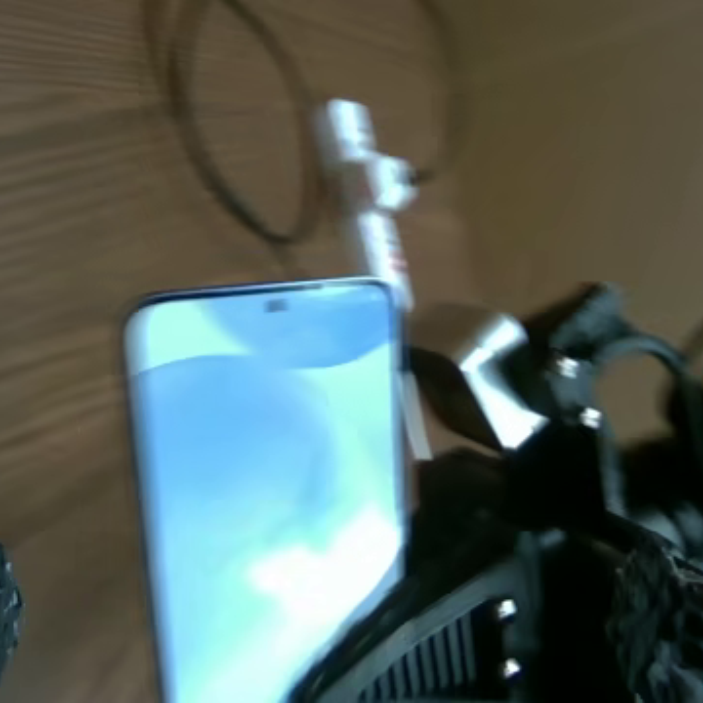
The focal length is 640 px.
- gripper advance to level with the phone: 8 centimeters
